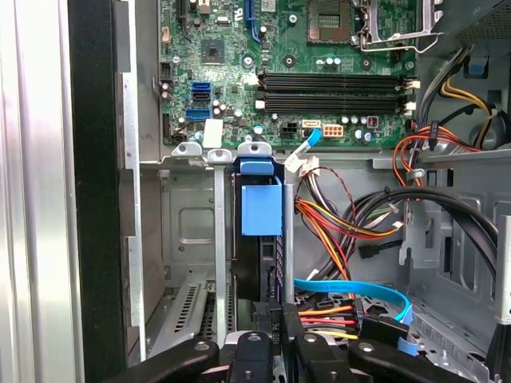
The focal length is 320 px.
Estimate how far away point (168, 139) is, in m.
0.295
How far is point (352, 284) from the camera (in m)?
0.205
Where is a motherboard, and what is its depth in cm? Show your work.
Location: (274, 68)
Edge pixels: (160, 74), (413, 74)
Size in the image = 413 - 160 = 253 px
Actual size ~ 24.2 cm
Depth = focal length * actual size / size in the image = 320 * 24.2 / 253 = 30.6 cm
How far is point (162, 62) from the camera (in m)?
0.284
